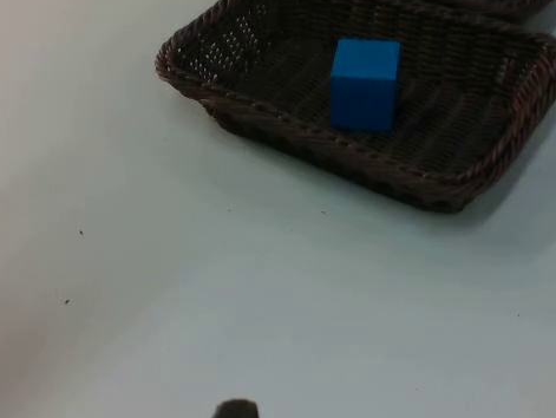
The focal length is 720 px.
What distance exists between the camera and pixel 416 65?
0.625m

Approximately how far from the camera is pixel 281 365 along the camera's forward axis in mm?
449

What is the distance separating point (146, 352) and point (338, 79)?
24.7 cm

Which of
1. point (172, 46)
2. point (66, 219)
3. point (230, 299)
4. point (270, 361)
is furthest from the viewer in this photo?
point (172, 46)

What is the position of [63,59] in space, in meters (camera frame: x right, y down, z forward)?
(-0.204, -0.142, 0.704)

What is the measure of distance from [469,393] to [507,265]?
0.107 m

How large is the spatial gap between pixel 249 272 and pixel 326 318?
6.7 cm

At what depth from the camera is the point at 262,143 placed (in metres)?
0.593

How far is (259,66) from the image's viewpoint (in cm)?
65.0

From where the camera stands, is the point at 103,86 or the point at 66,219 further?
the point at 103,86

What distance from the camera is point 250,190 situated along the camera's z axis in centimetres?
56.2

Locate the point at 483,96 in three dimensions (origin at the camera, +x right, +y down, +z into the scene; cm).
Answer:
(16.9, -9.2, 59.8)

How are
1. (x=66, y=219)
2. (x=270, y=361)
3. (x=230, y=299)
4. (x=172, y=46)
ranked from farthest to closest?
(x=172, y=46), (x=66, y=219), (x=230, y=299), (x=270, y=361)

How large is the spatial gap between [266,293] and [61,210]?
0.182m

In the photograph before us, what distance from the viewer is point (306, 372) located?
0.443 meters

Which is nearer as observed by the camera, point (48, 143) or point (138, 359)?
point (138, 359)

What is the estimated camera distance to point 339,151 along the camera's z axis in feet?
1.658

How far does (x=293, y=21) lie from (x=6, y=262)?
33.4cm

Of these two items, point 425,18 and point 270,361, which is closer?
point 270,361

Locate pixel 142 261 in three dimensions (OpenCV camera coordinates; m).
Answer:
(-0.098, 0.038, 0.518)

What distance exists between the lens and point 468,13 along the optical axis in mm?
593

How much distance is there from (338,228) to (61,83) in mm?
314

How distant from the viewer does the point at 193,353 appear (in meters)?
0.460
